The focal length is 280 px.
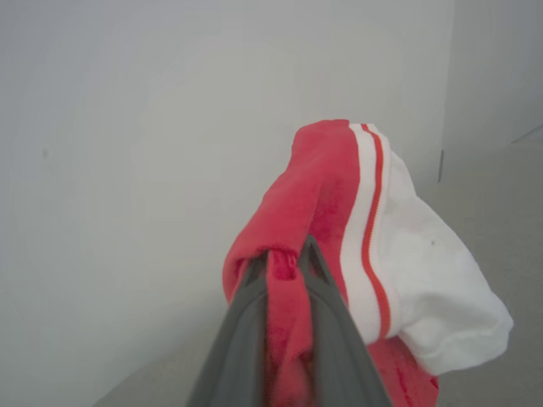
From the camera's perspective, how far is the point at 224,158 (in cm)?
47.2

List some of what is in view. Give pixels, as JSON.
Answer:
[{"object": "white sleeve", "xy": [435, 282]}, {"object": "red fabric", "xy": [316, 198]}]

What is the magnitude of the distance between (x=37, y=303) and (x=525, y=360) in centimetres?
71.1

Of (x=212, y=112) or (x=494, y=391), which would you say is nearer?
(x=494, y=391)

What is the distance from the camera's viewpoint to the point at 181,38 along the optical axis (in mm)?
367

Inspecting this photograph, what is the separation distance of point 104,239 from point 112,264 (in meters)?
0.05

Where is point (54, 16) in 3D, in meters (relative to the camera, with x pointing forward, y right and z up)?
(0.313, -0.248, 0.214)

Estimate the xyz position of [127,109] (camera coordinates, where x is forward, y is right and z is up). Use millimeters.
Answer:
(383, -195, 127)

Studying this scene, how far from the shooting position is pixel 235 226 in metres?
0.55

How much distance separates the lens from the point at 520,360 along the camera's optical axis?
0.31 m

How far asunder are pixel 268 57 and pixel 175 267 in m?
0.41

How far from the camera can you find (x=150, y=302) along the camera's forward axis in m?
0.55

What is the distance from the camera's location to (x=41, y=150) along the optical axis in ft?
1.21

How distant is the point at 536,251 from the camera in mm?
396

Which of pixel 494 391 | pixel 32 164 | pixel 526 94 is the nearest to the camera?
pixel 494 391

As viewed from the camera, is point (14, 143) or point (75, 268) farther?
point (75, 268)

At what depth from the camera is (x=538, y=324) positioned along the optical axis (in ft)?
1.07

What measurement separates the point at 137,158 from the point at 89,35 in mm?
162
